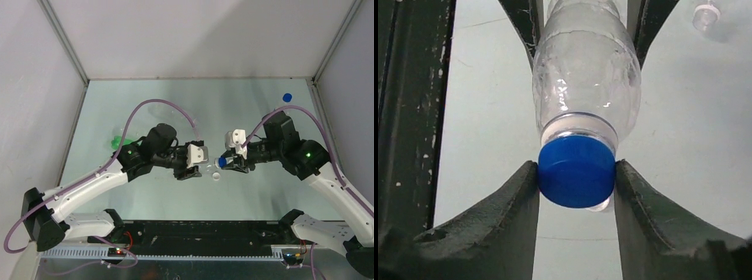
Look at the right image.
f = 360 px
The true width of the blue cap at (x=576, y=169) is 3 centimetres.
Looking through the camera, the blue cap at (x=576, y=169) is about 13 centimetres away.
